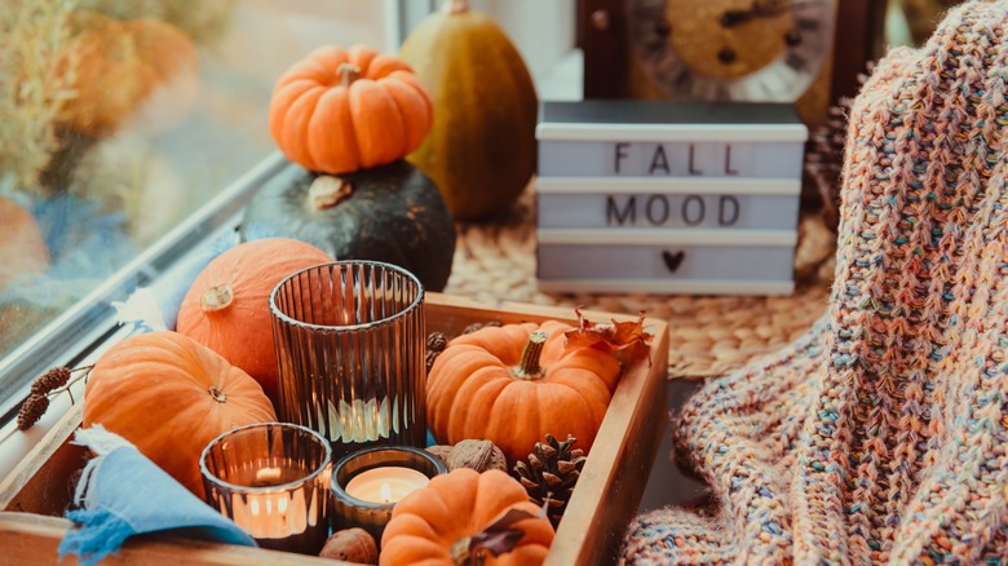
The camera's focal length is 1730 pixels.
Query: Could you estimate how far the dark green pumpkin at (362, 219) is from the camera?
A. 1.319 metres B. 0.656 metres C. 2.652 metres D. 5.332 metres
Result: A
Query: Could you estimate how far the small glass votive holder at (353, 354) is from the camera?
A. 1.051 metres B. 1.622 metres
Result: A
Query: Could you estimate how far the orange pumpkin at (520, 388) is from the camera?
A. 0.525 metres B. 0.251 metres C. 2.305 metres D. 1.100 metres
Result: D
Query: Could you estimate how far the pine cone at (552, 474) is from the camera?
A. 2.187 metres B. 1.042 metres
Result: B
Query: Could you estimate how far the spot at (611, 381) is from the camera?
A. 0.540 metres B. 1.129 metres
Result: B
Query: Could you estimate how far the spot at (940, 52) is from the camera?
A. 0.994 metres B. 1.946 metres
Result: A
